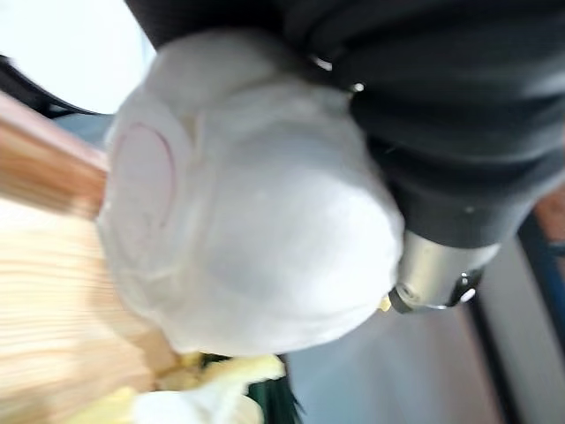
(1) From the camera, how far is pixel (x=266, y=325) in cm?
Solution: 7cm
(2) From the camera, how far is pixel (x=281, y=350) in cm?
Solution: 8cm
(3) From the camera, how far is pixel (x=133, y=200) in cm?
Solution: 7cm
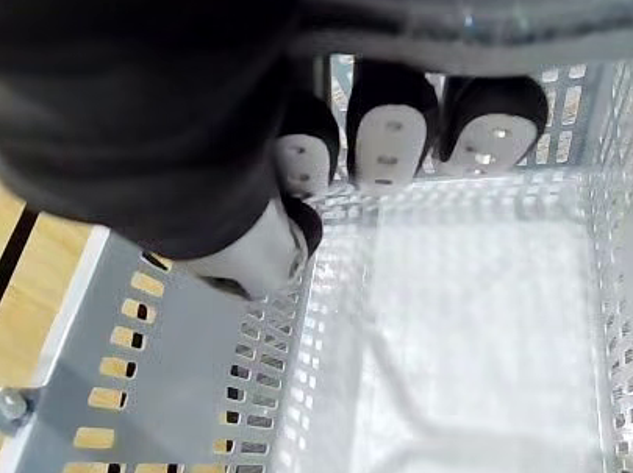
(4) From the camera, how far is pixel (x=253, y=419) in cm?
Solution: 33cm
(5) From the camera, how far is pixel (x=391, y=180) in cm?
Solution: 10cm
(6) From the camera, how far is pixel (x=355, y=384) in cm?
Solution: 35cm
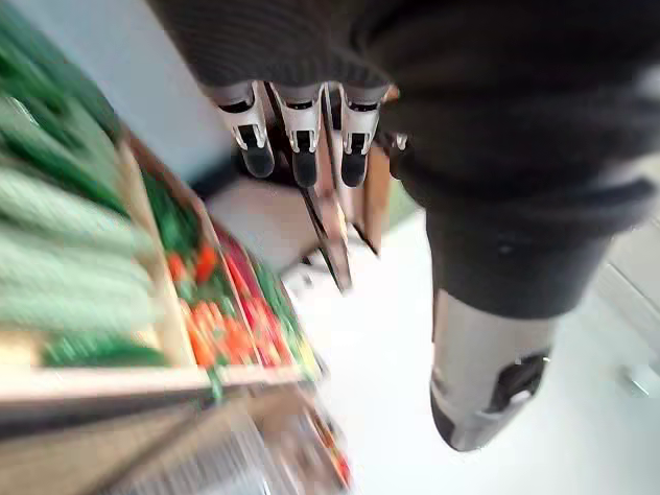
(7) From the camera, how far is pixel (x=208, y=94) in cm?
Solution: 10cm
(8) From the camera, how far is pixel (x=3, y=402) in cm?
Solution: 19cm
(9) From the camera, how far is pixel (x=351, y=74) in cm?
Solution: 8cm
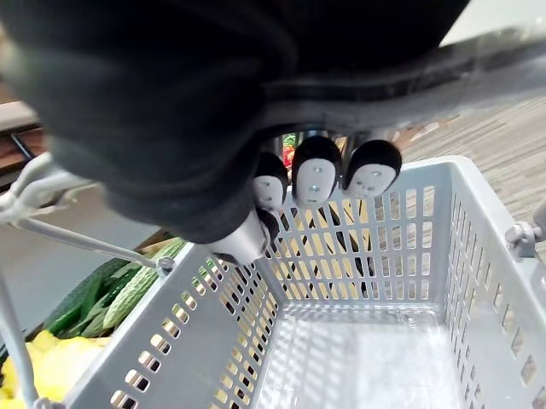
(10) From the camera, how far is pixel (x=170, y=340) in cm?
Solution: 22cm
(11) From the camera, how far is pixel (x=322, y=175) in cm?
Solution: 9cm
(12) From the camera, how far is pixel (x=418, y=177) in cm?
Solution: 24cm
